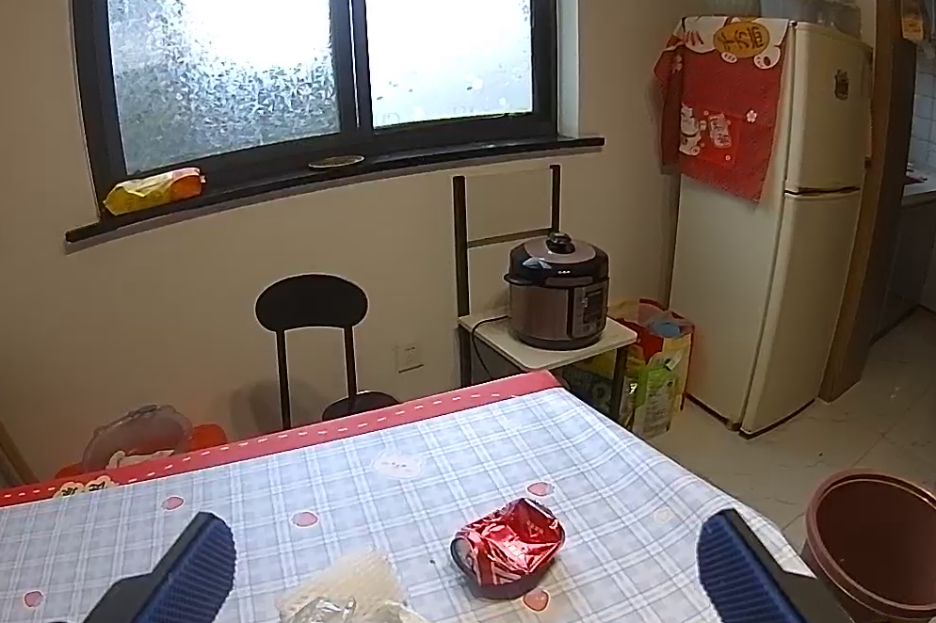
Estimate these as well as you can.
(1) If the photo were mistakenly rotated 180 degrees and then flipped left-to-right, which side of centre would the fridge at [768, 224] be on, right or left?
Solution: right
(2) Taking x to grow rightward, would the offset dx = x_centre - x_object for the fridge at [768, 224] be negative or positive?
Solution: negative
